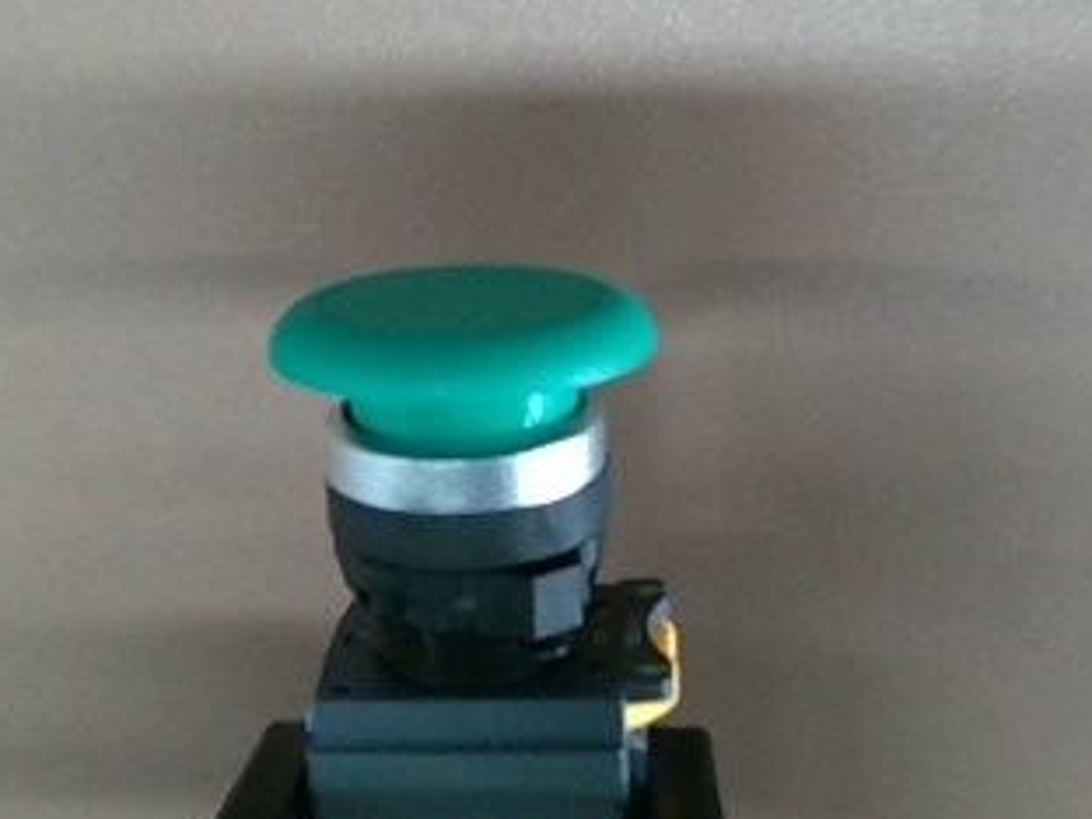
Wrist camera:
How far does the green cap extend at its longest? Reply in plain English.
The span of the green cap along its longest direction is 3.7 centimeters.
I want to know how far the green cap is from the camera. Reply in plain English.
The estimated depth of the green cap from the camera is 13.1 centimeters.
